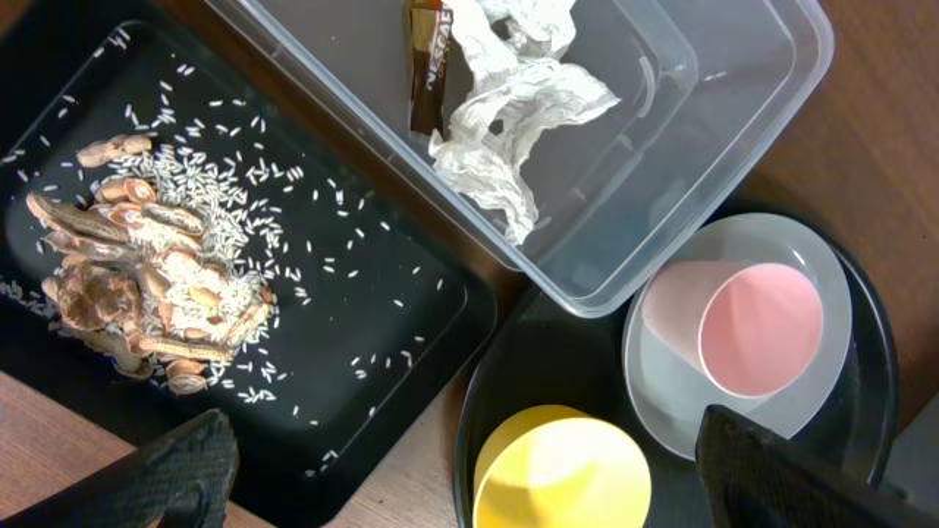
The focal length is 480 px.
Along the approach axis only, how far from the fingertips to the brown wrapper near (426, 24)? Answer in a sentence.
In the pointing direction, the distance still to close between the jaws and the brown wrapper near (426, 24) is 0.211 m.
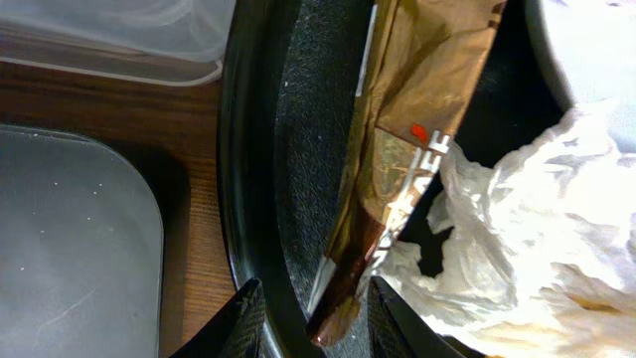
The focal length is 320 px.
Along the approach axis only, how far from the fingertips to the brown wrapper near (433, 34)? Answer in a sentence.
In the pointing direction, the distance still to close between the jaws and the brown wrapper near (433, 34) is 0.029 m.
